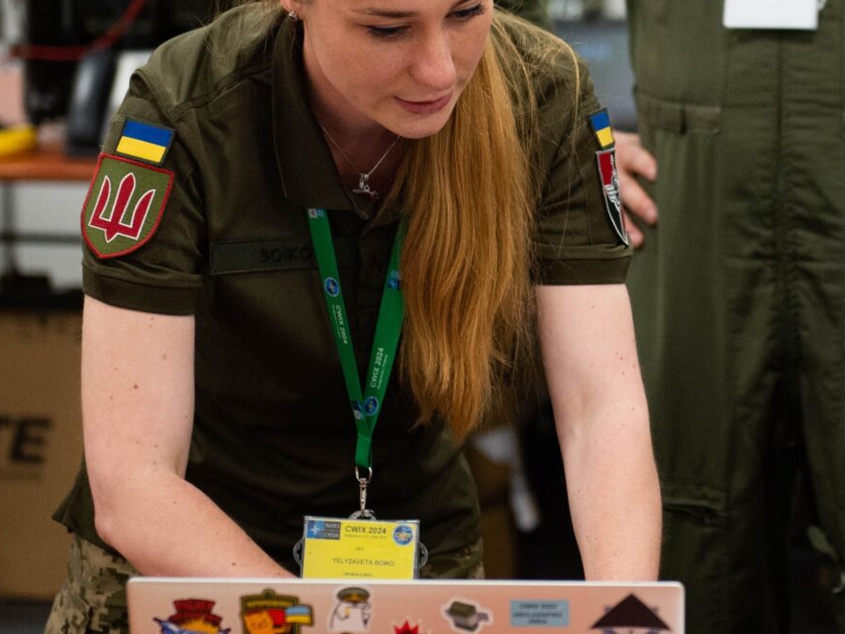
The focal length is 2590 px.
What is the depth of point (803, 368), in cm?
259.7
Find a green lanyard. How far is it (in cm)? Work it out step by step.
Location: (342, 332)
Opposite edges: (324, 210), (368, 480)
Apparent size = sqrt((368 - 324)^2 + (480 - 210)^2) = 274 px
Real size: about 21.9 cm
Depth = focal length * real size / apparent size = 2590 * 21.9 / 274 = 207.0 cm
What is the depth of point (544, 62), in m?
2.127
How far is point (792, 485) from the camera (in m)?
2.703
